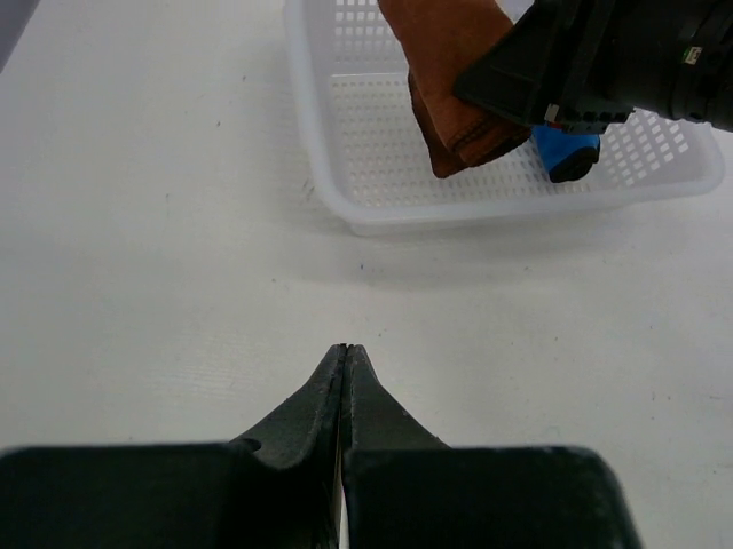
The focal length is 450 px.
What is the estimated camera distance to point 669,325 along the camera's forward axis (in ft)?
1.404

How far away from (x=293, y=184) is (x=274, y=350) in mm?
156

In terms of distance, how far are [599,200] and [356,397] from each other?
32.2 cm

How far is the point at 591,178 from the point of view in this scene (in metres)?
0.474

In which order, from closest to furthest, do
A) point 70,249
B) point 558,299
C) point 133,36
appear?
point 70,249 < point 558,299 < point 133,36

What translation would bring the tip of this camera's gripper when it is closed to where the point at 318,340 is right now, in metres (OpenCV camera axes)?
(-0.037, 0.027, 0.219)

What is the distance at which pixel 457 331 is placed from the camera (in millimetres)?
390

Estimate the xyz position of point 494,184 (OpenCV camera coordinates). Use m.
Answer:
(0.121, -0.095, 0.451)

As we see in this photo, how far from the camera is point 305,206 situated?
0.409 meters

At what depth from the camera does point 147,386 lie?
1.095 ft

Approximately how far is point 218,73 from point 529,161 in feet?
1.087

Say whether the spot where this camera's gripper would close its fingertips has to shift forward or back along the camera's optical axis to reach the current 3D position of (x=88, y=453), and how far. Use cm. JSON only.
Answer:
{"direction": "back", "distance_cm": 11.5}

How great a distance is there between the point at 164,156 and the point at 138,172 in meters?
0.027

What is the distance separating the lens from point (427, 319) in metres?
0.389

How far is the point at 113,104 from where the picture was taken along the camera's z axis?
1.360 ft

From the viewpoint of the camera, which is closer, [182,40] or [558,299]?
[558,299]

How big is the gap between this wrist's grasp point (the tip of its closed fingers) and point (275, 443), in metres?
0.075

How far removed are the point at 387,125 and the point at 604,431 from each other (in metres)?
0.350

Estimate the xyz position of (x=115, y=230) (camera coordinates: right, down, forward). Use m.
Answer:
(-0.217, -0.040, 0.372)

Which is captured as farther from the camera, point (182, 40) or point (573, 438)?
point (182, 40)

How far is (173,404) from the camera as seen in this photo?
1.090 ft

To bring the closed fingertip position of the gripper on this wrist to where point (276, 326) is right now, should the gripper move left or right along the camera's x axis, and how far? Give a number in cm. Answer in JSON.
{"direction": "left", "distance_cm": 7.2}

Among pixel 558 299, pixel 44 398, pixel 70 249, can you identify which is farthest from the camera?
pixel 558 299

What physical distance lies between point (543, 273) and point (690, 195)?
133 mm

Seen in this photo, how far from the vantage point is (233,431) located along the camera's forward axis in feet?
1.091

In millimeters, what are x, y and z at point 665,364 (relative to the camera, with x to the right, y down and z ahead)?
(272, 80, 412)
